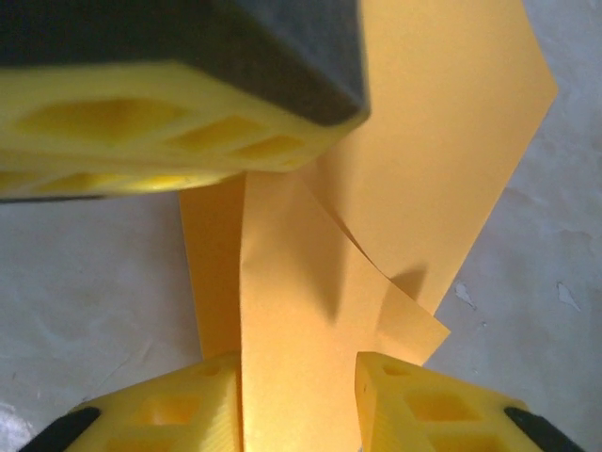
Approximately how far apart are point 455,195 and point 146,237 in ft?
0.35

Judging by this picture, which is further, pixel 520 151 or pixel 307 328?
pixel 520 151

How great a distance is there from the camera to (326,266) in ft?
0.37

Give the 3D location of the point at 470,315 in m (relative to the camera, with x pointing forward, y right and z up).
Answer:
(0.136, 0.063, -0.032)

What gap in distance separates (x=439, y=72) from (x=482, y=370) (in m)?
0.11

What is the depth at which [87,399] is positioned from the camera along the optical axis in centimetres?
9.5

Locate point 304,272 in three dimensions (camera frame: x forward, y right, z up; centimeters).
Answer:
(10.6, 0.1, -1.2)

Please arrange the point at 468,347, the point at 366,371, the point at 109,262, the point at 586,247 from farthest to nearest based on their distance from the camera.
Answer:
the point at 586,247
the point at 468,347
the point at 109,262
the point at 366,371

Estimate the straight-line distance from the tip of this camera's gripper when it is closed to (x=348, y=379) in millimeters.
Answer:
26

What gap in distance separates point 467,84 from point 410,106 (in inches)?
1.16

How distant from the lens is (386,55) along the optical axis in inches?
5.22

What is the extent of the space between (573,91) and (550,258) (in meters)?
0.08

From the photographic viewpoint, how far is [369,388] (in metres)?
0.08

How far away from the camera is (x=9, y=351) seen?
9.1cm

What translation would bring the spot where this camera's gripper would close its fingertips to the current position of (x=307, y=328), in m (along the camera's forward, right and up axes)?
(0.012, 0.001, 0.007)

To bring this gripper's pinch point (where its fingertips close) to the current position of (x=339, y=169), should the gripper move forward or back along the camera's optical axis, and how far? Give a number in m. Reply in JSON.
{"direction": "forward", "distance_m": 0.028}

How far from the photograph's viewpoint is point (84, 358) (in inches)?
3.79

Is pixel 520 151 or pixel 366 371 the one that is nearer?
pixel 366 371

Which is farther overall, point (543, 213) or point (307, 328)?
point (543, 213)

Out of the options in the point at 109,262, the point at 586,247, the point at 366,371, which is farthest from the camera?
the point at 586,247

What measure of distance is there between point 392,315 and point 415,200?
0.134 feet

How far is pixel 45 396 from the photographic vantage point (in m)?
0.09

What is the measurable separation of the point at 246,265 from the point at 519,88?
0.14 meters

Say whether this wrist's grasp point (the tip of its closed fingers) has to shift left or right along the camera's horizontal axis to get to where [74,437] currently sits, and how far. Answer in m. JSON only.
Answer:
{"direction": "left", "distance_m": 0.036}

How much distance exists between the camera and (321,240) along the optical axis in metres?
0.11

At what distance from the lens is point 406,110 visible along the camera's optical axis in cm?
13.3

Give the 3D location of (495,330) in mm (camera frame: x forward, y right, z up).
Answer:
(139, 73, -38)
